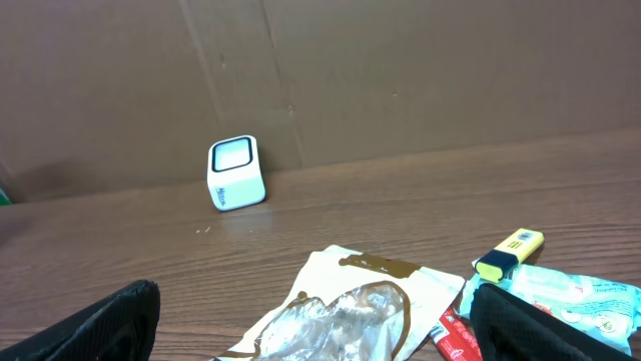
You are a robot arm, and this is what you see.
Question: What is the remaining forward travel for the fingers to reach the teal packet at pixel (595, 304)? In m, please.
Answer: 0.107 m.

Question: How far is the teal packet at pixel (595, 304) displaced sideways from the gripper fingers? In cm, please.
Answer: 20.4 cm right.

